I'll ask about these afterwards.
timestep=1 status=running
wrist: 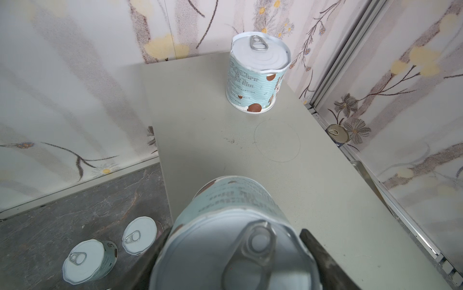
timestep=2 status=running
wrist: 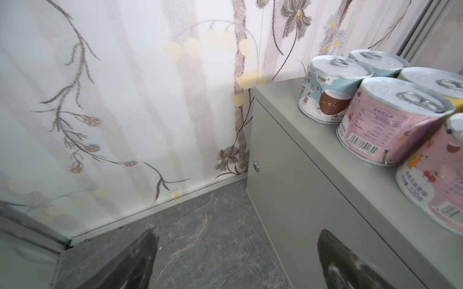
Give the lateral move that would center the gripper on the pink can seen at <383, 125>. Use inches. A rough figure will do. right by 6
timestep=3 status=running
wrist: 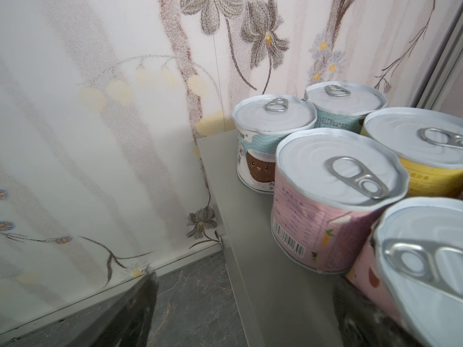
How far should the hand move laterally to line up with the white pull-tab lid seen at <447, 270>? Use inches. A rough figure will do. right by 3
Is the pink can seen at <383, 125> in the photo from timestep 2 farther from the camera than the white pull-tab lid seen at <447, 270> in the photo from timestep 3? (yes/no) Yes
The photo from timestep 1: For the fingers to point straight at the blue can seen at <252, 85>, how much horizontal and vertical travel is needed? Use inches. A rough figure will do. right by 1 / up by 2
